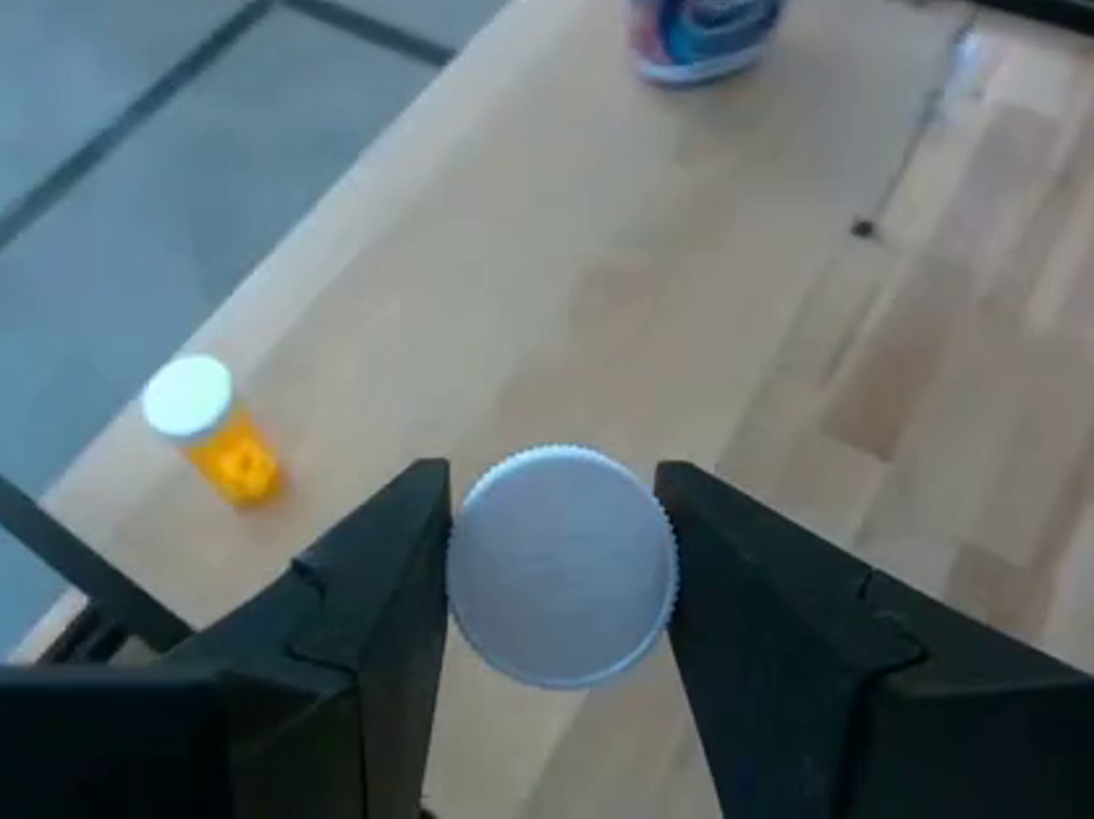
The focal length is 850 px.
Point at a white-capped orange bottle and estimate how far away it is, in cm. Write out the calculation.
Position in the image: (197, 414)
Endpoints: (188, 459), (242, 406)
Size in the image = sqrt((242 - 188)**2 + (459 - 406)**2) = 76 px
Actual size ~ 2.2 cm
Distance from the camera = focal length * actual size / size in the image = 850 * 2.2 / 76 = 24.6 cm
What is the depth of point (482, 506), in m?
0.096
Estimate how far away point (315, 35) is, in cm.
195.3
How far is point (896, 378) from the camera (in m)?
0.456
